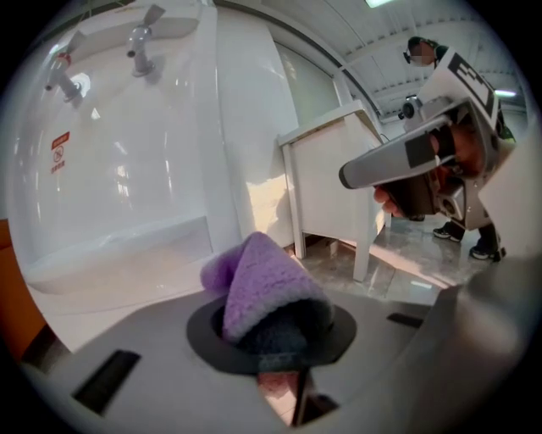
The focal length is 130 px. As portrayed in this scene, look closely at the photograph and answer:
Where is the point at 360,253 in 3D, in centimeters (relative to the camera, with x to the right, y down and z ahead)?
(41.4, 16.8, 50.3)

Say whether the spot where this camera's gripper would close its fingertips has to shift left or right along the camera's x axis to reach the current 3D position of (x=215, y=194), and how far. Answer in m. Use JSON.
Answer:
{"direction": "left", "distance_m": 0.271}

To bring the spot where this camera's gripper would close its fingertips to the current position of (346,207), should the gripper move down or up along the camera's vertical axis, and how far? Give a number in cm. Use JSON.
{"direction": "up", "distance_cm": 10.0}

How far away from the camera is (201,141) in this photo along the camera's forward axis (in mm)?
515

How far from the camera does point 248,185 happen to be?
2.181 feet

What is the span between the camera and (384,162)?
2.77 inches

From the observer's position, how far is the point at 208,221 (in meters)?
0.576

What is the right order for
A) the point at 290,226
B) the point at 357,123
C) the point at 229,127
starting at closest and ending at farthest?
1. the point at 357,123
2. the point at 229,127
3. the point at 290,226

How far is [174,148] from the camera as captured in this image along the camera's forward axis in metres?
0.454

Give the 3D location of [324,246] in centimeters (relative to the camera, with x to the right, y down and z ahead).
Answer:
(42.7, 22.7, 94.0)

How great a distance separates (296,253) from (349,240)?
363mm

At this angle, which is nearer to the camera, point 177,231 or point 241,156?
point 177,231

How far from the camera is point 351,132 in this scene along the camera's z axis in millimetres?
432

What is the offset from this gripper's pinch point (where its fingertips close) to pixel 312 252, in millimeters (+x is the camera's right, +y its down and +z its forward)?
(296, 200, 773)

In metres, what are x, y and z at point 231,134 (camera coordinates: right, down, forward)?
(-0.202, -0.436, 0.587)

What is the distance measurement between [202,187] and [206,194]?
0.035 meters

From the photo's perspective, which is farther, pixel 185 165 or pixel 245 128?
pixel 245 128

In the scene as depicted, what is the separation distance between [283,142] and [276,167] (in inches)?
6.11

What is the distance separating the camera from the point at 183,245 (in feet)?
1.666

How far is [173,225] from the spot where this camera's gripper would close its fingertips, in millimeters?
568

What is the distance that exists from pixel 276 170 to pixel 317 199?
301 mm

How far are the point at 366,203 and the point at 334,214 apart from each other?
6.70 inches

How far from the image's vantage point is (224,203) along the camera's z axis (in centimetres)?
61.1

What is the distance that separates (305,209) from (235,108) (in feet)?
2.342

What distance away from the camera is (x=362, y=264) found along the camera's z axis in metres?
0.500

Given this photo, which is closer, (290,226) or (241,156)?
(241,156)

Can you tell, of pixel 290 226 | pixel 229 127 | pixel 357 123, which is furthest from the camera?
pixel 290 226
